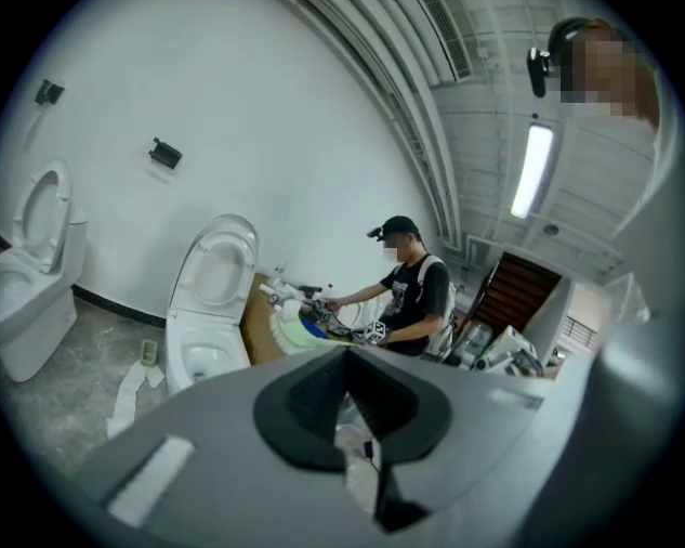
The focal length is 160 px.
I want to know how far the spot at [213, 297] is from the spot at [476, 317]. (Unit: mm) Use a full sentence.
The spot at [476, 317] lies at a distance from the spot at [213, 297] of about 5338 millimeters.
Work out how far the spot at [257, 272] is from the spot at [386, 273]. (Unit: mm) Use a full sentence.
Going straight from the spot at [257, 272] to the spot at [386, 273] covers 1756 millimeters.
Compare the depth of the spot at [386, 273] and the spot at [476, 317]; which is closer to the camera? Use a full sentence.
Of the spot at [386, 273] and the spot at [476, 317], the camera is closer to the spot at [386, 273].
How far from the camera would you say the spot at [213, 297] is? (Unit: mm) Use a full sentence.
From the lens, the spot at [213, 297] is about 735 millimeters away.
Depth reading at the spot at [325, 192]? (Unit: mm) Use a full sentence.
The estimated depth of the spot at [325, 192] from the camera is 1249 millimeters.
how far is it the spot at [325, 192] to the spot at [265, 138]
(Unit: mm) Use a full sentence.
The distance of the spot at [325, 192] from the spot at [265, 138] is about 603 millimeters.
